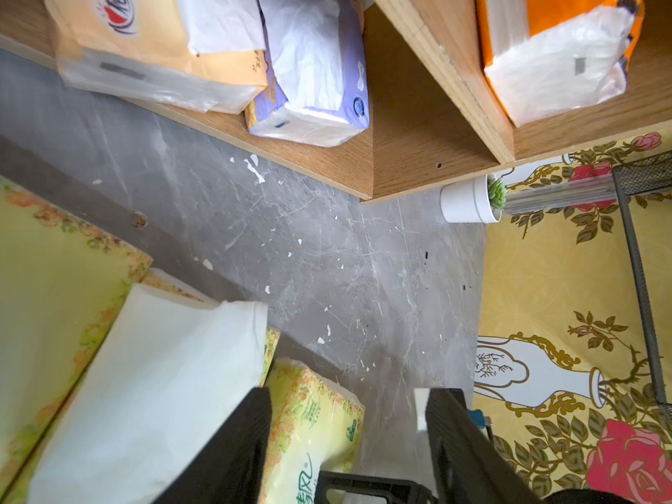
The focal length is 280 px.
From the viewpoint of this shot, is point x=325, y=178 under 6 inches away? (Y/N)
N
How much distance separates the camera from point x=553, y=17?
149 millimetres
